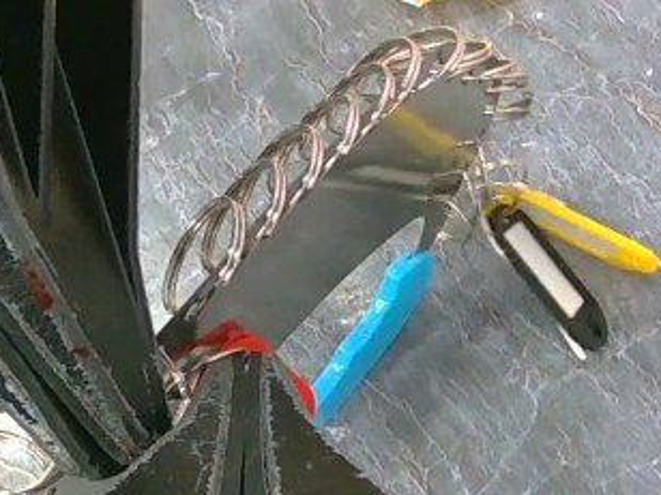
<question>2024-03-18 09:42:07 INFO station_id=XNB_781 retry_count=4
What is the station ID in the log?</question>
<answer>XNB_781</answer>
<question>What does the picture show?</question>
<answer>A black gripper is at a curved metal strip lined with key rings, with colourful tags attached, over a grey marbled surface.</answer>
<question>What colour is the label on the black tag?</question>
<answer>White</answer>
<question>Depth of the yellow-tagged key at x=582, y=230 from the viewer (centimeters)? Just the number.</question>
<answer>25</answer>
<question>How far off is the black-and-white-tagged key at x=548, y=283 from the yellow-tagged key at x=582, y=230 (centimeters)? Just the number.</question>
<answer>2</answer>
